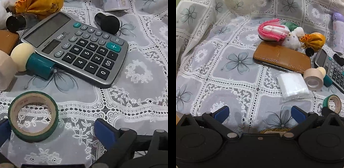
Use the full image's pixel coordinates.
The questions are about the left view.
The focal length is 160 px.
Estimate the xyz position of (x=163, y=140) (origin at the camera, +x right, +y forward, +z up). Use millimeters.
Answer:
(49, 84, -33)

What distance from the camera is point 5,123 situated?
0.383 ft

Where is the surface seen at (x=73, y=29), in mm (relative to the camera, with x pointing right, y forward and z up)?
(-15, 261, 91)

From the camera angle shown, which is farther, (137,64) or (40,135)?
(137,64)

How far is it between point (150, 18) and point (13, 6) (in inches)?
12.01

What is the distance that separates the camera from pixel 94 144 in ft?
0.506

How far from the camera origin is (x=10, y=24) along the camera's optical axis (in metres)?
0.217

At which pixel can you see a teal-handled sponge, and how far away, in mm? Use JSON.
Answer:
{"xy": [37, 65], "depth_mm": 188}

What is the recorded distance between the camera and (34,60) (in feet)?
0.614

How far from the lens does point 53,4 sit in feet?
0.843

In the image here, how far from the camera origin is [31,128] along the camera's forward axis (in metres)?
0.150

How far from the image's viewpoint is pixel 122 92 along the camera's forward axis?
19.6 centimetres

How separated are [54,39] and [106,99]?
119 mm

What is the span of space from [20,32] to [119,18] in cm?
21.2

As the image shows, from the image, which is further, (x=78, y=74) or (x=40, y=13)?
(x=40, y=13)

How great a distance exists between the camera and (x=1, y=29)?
24.7 cm

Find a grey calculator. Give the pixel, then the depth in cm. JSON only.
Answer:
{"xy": [77, 47], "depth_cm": 22.9}

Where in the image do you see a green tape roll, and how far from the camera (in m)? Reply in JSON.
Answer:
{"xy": [37, 134], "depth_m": 0.135}

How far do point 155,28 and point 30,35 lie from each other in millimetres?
266

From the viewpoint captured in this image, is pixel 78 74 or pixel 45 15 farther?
pixel 45 15
